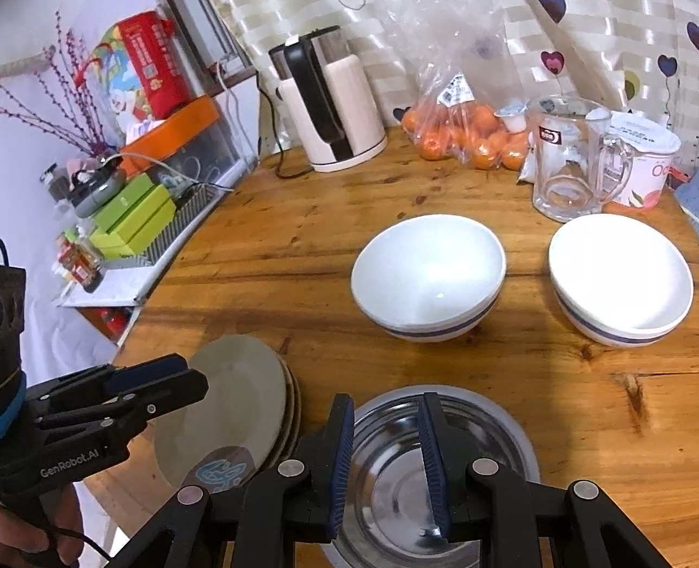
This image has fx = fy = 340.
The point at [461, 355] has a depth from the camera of 24 cm.
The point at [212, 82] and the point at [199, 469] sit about 86 cm from each other.
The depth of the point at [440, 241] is 26 cm.
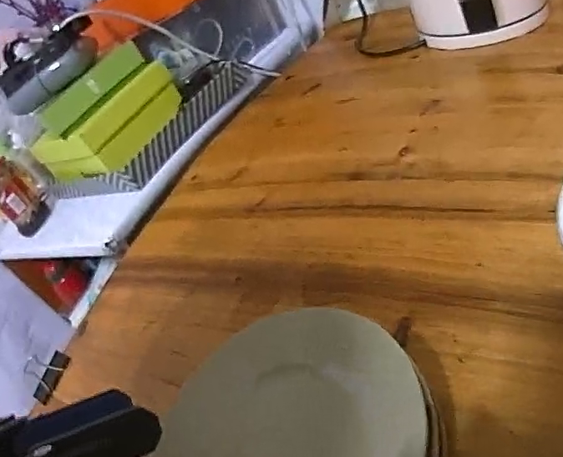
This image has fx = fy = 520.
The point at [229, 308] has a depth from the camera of 35 cm.
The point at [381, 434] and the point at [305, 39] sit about 74 cm from each other.
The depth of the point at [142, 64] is 66 cm.
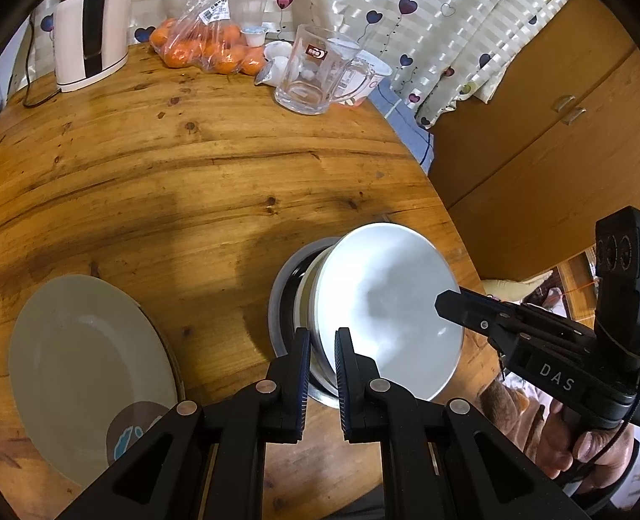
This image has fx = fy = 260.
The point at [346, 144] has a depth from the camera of 32 cm.
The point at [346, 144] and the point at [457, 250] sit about 21 cm from each other.
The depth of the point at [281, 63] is 29 cm.
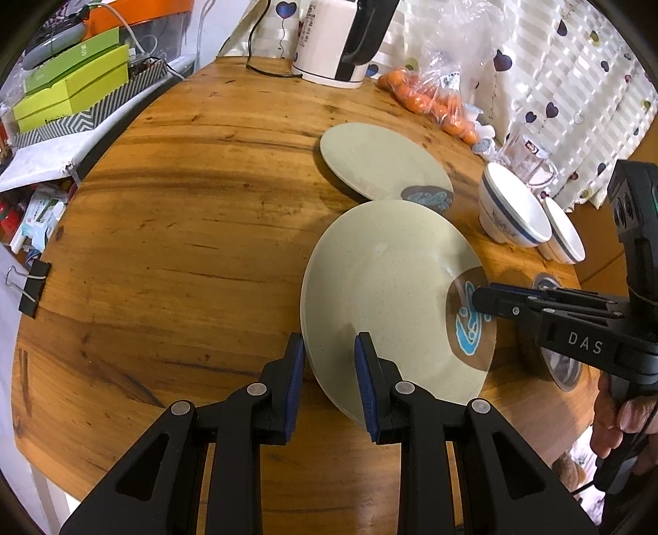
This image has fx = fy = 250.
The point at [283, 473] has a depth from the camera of 11 cm.
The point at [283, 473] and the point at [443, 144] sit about 46 cm from each other.
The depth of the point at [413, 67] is 43 cm.
